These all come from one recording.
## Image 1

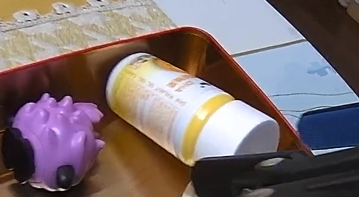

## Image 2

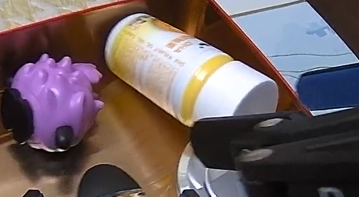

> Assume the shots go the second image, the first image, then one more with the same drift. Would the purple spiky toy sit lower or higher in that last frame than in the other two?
Lower
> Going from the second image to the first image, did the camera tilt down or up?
Up
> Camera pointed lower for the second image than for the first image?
Yes
